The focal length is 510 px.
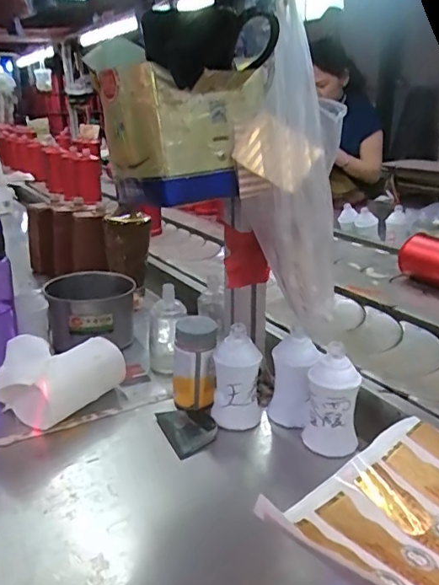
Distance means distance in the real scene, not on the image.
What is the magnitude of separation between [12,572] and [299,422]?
0.334 meters

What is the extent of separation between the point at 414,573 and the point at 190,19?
0.444 m

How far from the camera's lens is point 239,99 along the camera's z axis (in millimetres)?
517

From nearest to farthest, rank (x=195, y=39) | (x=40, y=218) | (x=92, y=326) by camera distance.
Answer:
(x=195, y=39) → (x=92, y=326) → (x=40, y=218)

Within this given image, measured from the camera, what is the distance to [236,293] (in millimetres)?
643

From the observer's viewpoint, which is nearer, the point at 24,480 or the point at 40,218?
the point at 24,480

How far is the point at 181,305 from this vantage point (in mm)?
717

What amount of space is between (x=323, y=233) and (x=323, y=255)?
0.023m

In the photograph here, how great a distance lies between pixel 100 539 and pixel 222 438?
183mm

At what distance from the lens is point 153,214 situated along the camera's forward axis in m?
1.218

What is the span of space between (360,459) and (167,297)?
363 mm

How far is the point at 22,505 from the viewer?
19.20 inches

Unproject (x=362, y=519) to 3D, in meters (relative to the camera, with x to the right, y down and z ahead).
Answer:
(0.108, 0.172, 0.396)

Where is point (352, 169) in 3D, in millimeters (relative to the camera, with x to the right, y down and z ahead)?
(539, -501, 2074)

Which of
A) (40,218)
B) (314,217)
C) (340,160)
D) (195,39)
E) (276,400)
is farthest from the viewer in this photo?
(340,160)

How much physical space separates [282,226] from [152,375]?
12.25 inches

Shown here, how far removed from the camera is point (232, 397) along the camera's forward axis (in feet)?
1.952

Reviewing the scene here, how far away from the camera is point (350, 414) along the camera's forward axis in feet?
1.805

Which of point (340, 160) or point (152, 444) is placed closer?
point (152, 444)

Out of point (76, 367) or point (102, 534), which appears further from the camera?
point (76, 367)

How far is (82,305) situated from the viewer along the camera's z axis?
2.413 feet

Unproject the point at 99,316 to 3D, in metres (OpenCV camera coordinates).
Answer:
(-0.175, 0.035, 0.744)

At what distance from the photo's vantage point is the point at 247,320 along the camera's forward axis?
26.21 inches
